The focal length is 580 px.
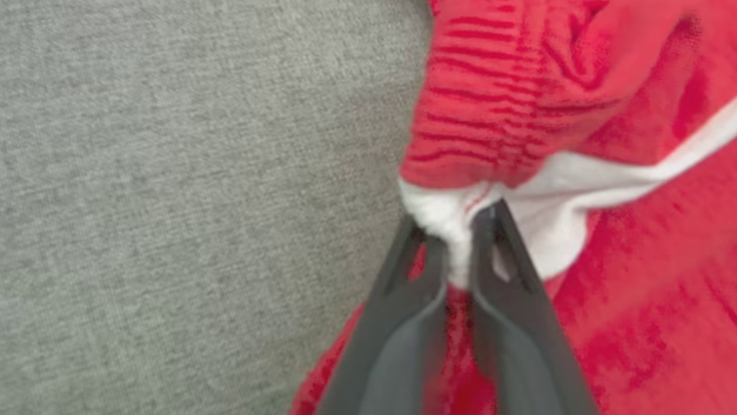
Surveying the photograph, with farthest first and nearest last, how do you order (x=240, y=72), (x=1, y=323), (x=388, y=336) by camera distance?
(x=240, y=72), (x=1, y=323), (x=388, y=336)

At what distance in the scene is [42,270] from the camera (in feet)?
0.386

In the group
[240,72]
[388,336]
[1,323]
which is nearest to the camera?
[388,336]

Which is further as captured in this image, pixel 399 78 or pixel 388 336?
pixel 399 78

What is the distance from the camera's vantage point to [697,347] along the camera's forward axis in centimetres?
11.5

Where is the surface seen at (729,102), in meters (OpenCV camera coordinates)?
(0.061, -0.018, 0.088)

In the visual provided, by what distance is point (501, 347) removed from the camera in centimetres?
7.1

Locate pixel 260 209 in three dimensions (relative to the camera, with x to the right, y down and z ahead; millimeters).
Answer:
(-23, 0, 128)

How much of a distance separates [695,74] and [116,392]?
4.70 inches

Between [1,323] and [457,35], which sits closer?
[457,35]

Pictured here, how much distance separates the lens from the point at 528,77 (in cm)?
7.9

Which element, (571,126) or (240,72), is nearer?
(571,126)

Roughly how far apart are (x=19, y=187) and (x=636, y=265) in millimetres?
124

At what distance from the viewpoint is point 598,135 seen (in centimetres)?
8.7

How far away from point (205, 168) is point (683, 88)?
0.317 feet

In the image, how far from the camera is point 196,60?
5.38 inches

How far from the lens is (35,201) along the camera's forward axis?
12.1 centimetres

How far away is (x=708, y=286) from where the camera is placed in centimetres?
11.8

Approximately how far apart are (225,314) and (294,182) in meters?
0.032

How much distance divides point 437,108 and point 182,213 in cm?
6.6

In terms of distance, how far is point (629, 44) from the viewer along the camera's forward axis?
0.255 feet

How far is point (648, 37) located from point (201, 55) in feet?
0.327

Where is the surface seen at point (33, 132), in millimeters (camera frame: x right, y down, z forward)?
(-69, -16, 125)
